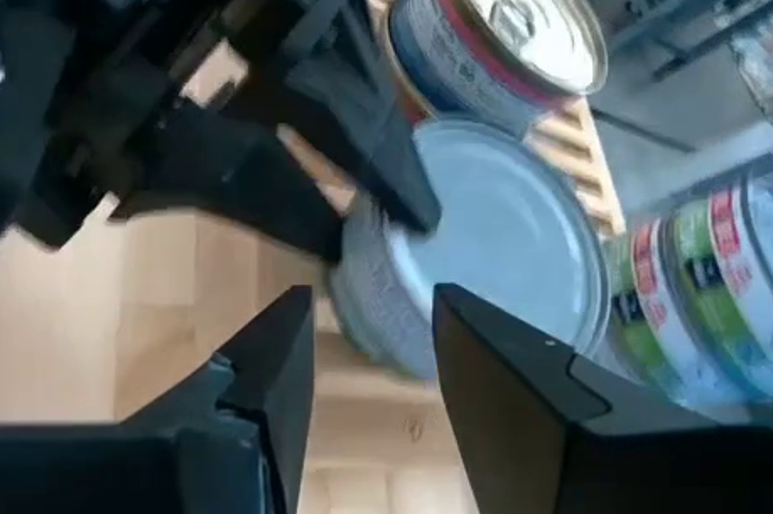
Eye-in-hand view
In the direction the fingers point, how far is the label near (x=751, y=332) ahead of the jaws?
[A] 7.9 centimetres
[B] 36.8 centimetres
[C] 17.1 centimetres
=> A
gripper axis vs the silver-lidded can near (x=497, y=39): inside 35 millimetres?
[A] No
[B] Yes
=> A
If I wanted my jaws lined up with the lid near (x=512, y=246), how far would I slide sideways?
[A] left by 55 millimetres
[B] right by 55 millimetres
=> B
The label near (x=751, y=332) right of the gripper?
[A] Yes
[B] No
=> A
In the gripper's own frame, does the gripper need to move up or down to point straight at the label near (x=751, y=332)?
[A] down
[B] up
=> A
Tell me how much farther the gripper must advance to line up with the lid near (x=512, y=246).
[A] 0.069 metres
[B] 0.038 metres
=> A
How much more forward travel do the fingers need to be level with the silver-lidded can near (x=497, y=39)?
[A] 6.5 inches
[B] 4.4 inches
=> B
